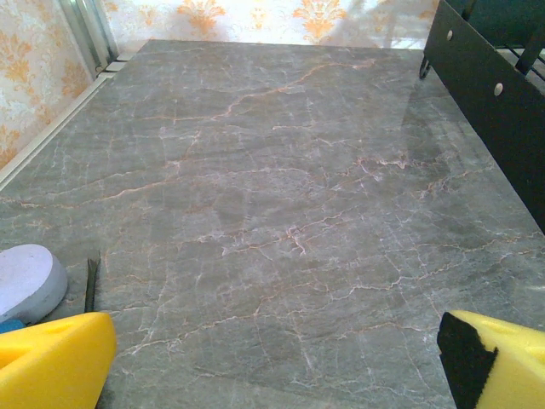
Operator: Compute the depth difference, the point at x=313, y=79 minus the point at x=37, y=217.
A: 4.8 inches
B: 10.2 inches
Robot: A
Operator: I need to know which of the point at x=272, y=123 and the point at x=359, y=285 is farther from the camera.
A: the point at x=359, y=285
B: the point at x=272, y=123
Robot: B
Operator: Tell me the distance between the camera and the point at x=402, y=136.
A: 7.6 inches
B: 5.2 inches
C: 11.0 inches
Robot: C
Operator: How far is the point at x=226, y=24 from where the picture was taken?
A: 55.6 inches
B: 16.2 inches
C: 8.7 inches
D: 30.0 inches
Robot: B
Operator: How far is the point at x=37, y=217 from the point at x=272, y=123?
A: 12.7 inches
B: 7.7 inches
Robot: B
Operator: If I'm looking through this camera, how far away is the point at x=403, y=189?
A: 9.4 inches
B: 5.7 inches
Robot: A
